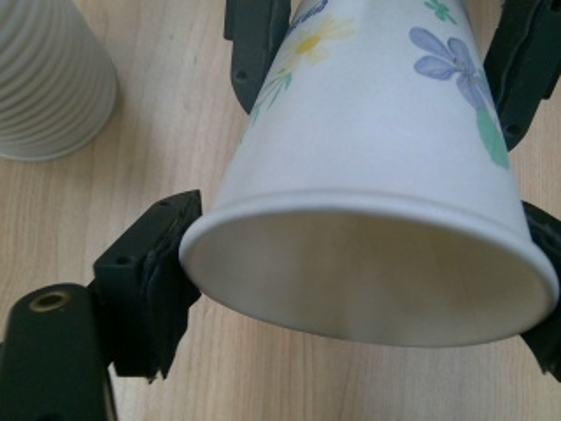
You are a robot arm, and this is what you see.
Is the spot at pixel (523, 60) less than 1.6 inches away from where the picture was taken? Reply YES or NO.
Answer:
NO
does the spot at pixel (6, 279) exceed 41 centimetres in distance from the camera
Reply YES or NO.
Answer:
NO
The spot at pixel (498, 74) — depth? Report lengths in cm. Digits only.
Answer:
8.9
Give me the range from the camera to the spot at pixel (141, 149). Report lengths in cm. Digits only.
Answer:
18.6
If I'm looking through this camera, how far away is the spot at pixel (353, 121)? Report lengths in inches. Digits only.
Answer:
2.2
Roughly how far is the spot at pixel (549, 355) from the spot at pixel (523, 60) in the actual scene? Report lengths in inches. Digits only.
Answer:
2.5
